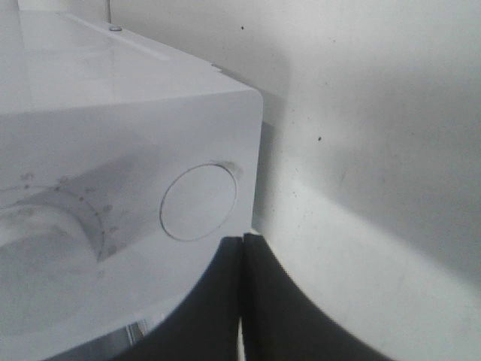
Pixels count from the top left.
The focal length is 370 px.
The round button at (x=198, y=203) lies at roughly 5.9 in from the camera.
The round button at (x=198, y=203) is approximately 1.4 in in width.
